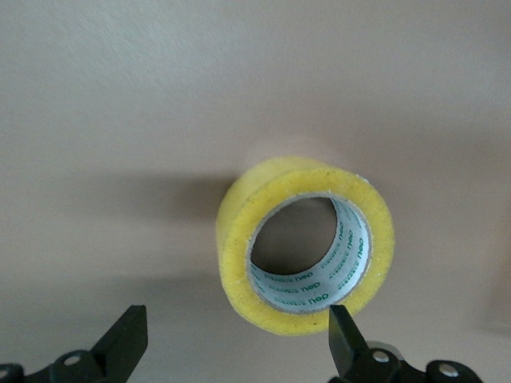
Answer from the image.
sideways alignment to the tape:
3 centimeters right
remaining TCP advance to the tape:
2 centimeters
